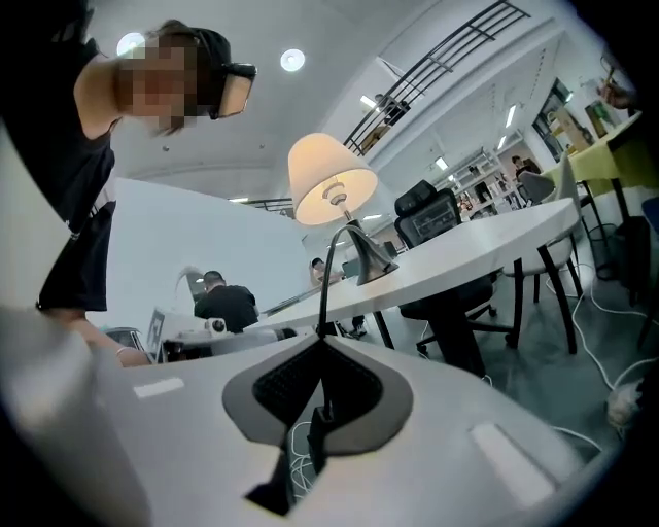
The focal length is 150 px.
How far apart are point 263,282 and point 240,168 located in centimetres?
508.8

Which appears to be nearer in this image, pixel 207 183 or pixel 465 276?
pixel 465 276

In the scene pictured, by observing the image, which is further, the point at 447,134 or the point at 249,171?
the point at 249,171

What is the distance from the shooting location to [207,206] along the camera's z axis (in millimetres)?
1842

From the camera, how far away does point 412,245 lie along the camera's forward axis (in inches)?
44.27

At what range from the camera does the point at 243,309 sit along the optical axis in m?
1.061

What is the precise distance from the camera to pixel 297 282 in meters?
2.280

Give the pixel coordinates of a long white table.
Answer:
[495, 240]

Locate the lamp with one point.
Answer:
(331, 177)

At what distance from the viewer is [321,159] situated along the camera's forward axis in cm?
27.3

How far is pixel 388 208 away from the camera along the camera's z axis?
287.0 centimetres

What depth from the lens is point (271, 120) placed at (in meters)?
3.522

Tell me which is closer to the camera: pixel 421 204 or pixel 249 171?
pixel 421 204

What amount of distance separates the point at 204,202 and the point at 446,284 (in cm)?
268.2

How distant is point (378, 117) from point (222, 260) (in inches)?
165.41

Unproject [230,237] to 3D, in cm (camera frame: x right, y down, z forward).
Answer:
(-134.0, -30.5, 192.7)

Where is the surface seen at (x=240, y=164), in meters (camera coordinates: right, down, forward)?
(-3.086, -3.376, 4.582)

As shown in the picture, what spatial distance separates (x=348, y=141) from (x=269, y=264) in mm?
3499

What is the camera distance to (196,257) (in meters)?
1.579
